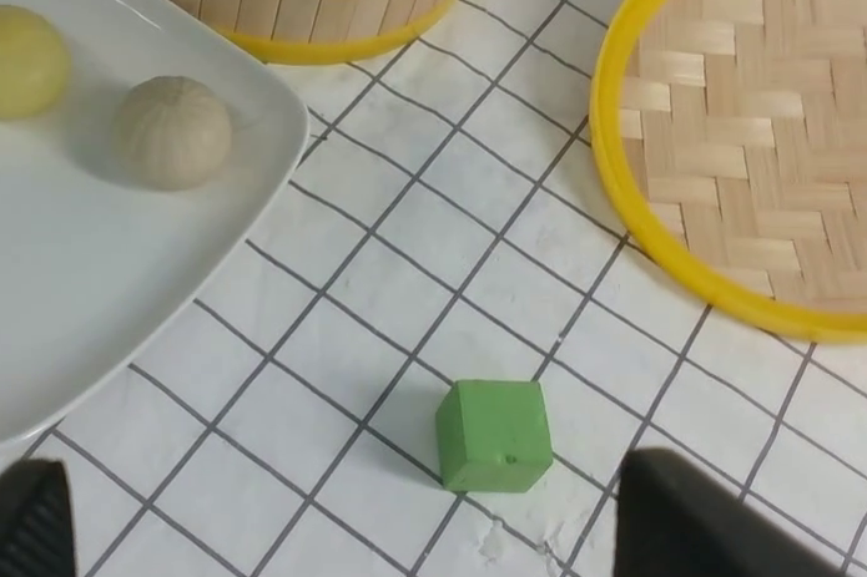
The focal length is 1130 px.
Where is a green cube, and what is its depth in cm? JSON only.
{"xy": [495, 450], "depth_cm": 41.7}
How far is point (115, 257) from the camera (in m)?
0.471
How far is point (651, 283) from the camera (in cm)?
51.5
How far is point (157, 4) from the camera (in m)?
0.532
